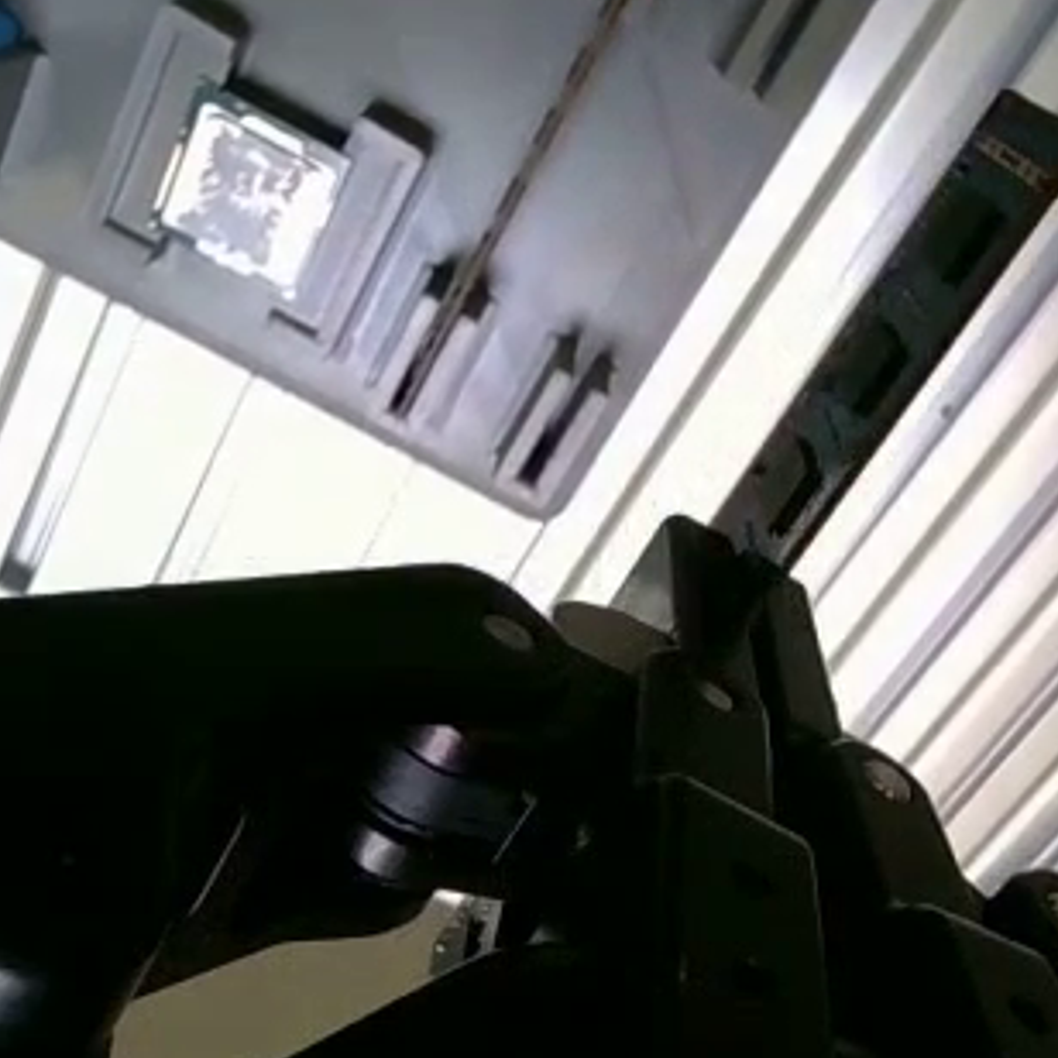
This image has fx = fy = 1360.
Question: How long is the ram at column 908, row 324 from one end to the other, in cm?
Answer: I'd guess 5.4 centimetres.

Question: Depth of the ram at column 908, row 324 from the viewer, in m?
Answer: It's roughly 0.140 metres from the lens.

